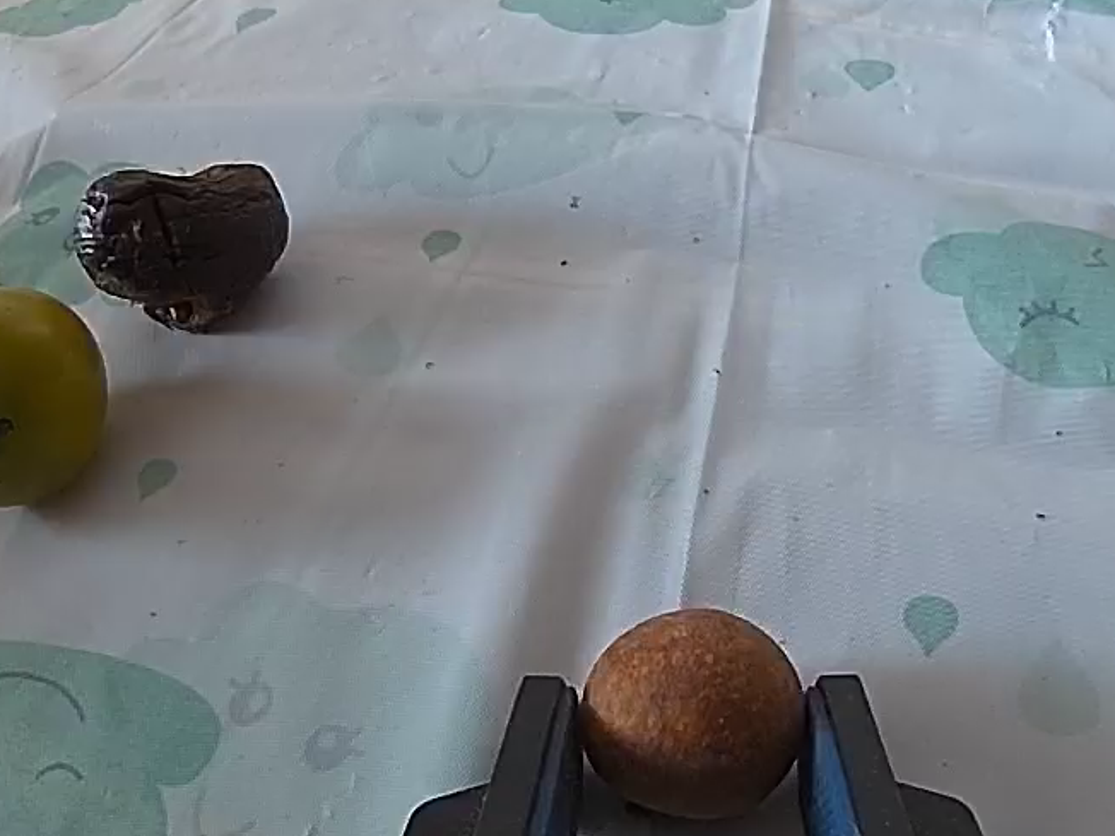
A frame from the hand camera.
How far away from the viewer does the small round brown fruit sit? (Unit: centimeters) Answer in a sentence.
I'd say 10.5 centimetres.
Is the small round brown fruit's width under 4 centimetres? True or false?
true
